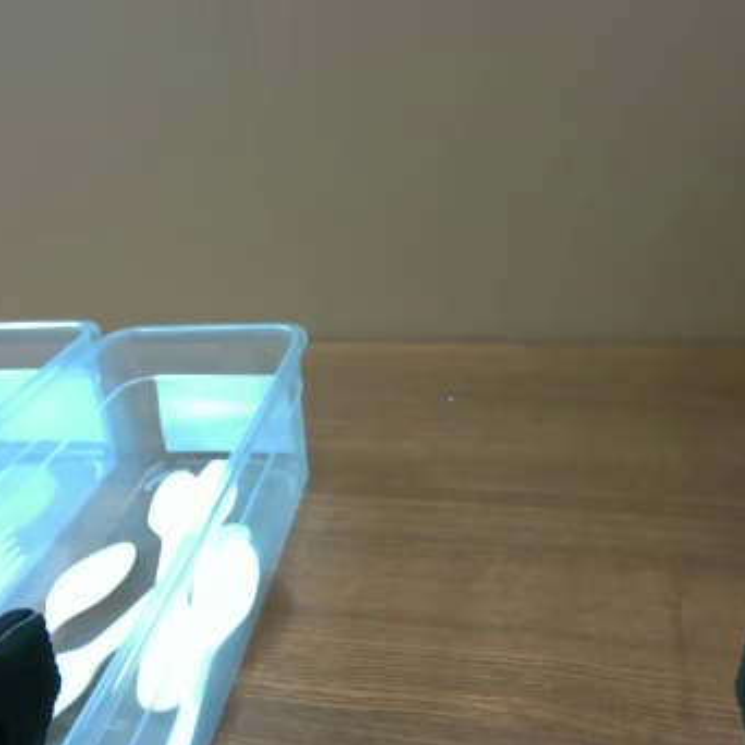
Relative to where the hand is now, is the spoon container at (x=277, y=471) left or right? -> left
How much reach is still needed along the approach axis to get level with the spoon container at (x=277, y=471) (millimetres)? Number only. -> 263
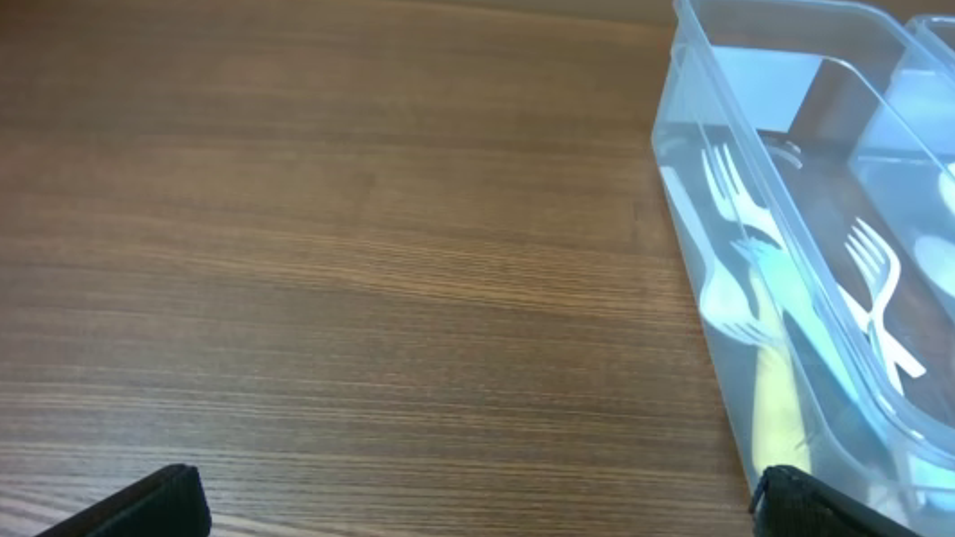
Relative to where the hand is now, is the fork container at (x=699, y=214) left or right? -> right
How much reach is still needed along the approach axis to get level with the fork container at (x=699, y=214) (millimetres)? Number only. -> 220
